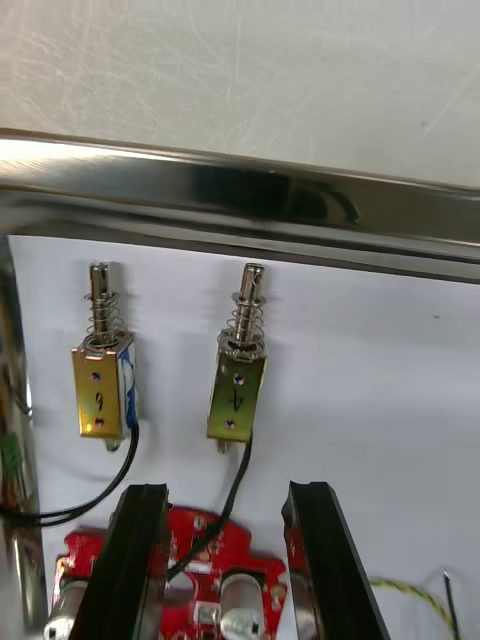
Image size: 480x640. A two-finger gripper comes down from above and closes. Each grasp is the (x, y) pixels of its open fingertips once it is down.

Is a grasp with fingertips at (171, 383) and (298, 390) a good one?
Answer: Yes

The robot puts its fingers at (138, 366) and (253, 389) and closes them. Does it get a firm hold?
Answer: No

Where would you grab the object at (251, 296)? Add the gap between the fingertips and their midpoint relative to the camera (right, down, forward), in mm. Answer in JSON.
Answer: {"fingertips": [[181, 347], [299, 363]], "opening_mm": 37, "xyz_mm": [3, 14, 123]}

